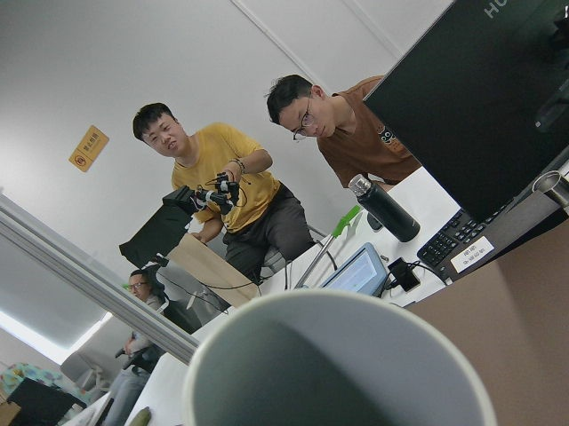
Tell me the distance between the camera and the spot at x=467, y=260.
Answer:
~0.80m
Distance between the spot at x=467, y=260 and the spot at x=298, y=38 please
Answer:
~1.97m
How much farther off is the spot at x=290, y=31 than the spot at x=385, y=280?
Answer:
~1.34m
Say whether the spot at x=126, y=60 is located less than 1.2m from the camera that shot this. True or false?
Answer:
false
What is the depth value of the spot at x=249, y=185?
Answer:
~2.04m
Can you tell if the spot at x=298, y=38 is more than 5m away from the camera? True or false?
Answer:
false
